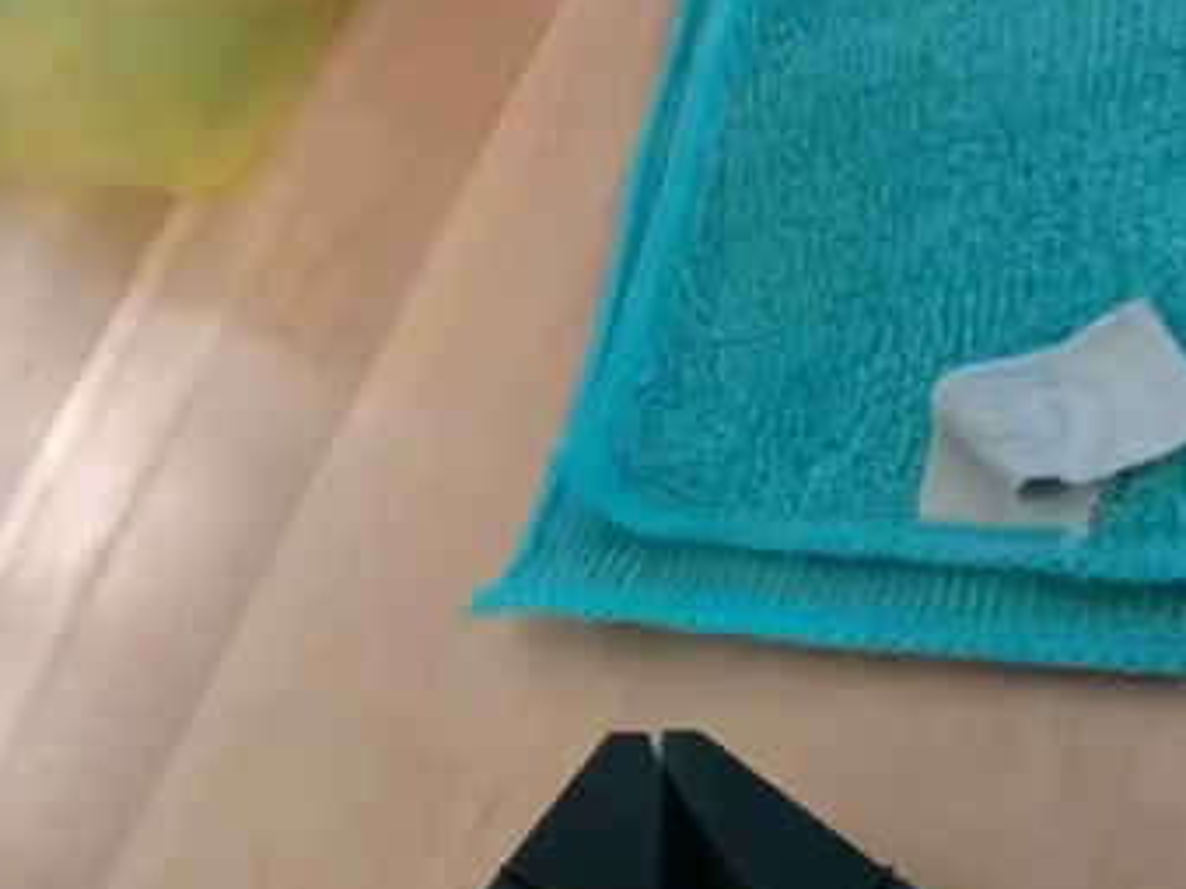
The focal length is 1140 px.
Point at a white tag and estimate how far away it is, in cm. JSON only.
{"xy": [1072, 407], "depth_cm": 12.9}
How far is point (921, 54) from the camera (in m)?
0.160
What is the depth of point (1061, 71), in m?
0.147
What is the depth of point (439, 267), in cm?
20.2
